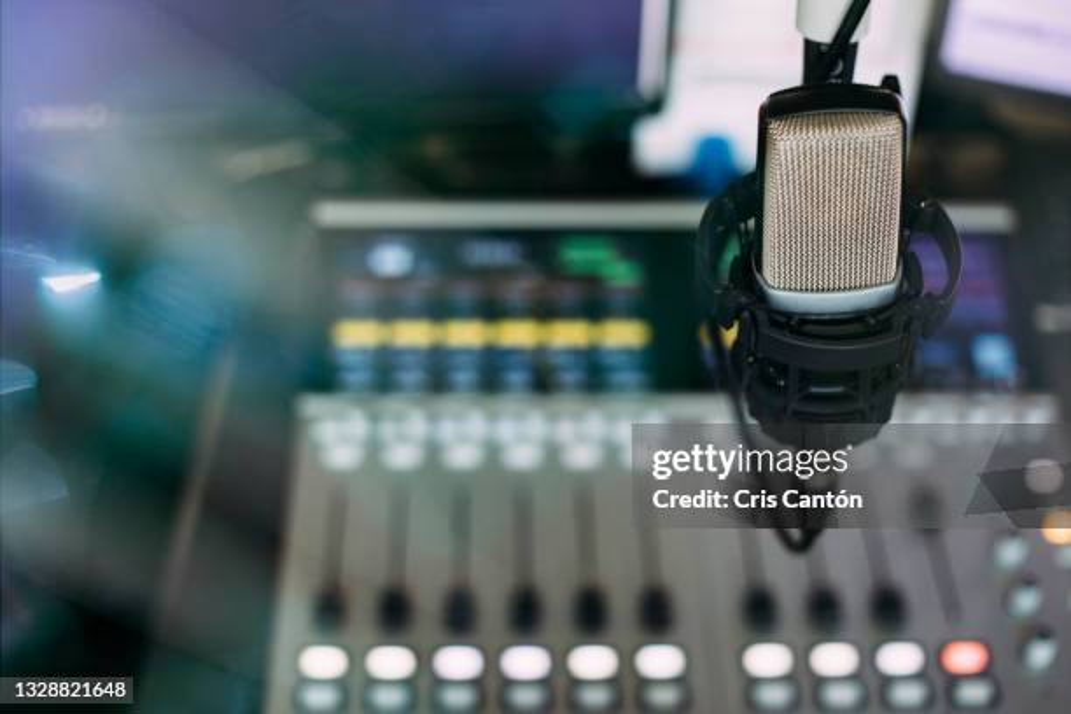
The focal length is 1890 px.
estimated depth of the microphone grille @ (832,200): 69 centimeters
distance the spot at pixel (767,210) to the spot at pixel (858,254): 4 centimeters
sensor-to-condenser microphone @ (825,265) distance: 70 centimeters
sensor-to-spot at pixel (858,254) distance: 70 centimeters
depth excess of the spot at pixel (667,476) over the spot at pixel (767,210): 23 centimeters
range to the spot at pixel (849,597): 90 centimeters
